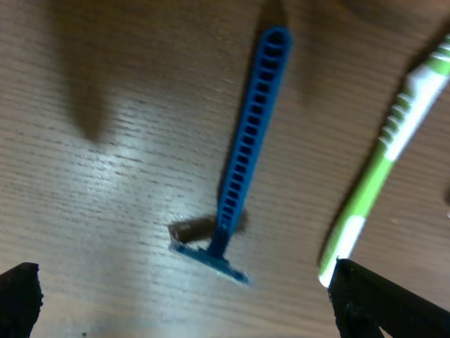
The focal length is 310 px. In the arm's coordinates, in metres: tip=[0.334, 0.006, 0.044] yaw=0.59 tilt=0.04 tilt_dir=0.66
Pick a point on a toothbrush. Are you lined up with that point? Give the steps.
Toothbrush: at (427, 79)
Going straight down, the gripper lands at: (173, 186)
Offset right in the image ≈ 0.100 m
Offset up in the image ≈ 0.052 m
Image right, in the arm's axes = (cos(yaw), sin(yaw)) = (cos(0.59), sin(0.59)) = (0.831, 0.556)
Image up, in the arm's axes = (-sin(yaw), cos(yaw)) = (-0.556, 0.831)
Move = offset right × image right + offset up × image up = 0.100 × (0.831, 0.556) + 0.052 × (-0.556, 0.831) = (0.054, 0.099) m
Goal = tip + move = (0.334, 0.006) + (0.054, 0.099) = (0.388, 0.105) m
Length of the move = √(0.054² + 0.099²) = 0.113 m
Lined up (within 0.02 m)? 0.113 ≥ 0.02, so no
